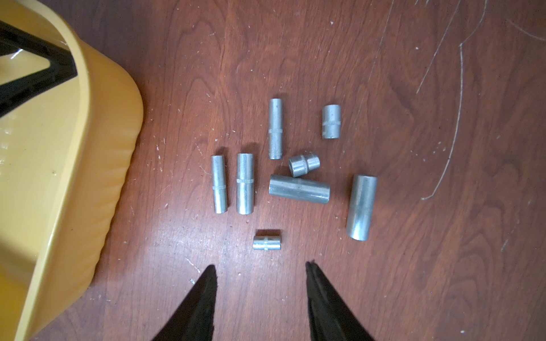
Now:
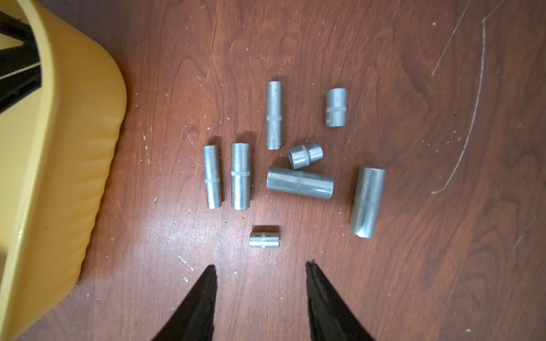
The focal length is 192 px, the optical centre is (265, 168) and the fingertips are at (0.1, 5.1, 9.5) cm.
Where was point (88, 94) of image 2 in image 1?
[113, 112]
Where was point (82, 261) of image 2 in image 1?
[96, 263]
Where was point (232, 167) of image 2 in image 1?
[237, 175]
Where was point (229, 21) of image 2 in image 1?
[236, 46]
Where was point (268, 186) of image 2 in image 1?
[270, 192]
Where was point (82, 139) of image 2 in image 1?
[105, 150]
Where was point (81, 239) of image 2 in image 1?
[97, 242]
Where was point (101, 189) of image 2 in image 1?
[117, 195]
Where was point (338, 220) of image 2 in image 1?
[335, 224]
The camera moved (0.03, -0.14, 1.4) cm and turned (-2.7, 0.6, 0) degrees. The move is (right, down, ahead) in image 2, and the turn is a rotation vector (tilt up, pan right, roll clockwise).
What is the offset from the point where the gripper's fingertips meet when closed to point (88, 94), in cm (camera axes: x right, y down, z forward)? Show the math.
Same point in image 1: (113, 112)
Lens distortion: small, but non-square pixels can throw off triangulation
Depth by eye ≈ 11.5 cm
Right of the camera ≈ -10.7 cm
Down from the camera ≈ -4.2 cm
From the fingertips = (right, down, depth) − fingertips = (-10.7, -4.2, 11.5) − (0.1, 5.1, 9.5) = (-10.8, -9.3, 2.0) cm
Is that point where the fingertips would close? no
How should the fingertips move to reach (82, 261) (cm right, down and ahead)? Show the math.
Same point in image 1: (96, 263)
Lens distortion: small
Without the rotation = (96, 263) rotated by (2.7, -0.6, 0) degrees = (96, 253)
Parallax in x = 96 − 82 = 14 px
Pixels from centre = 96 − 265 = -169 px
Depth = (focal length × move right − pixels from centre × move ahead) / parallax = (192 × 0.03 − (-169) × 1.4) / 14 = (5.76 − (-236.6)) / 14 = 242.36 / 14 = 17.3 cm
Right of the camera ≈ -16.6 cm
Down from the camera ≈ 7.9 cm
From the fingertips = (right, down, depth) − fingertips = (-16.6, 7.9, 17.3) − (0.1, 5.1, 9.5) = (-16.7, 2.8, 7.8) cm
Is that point where the fingertips would close? no
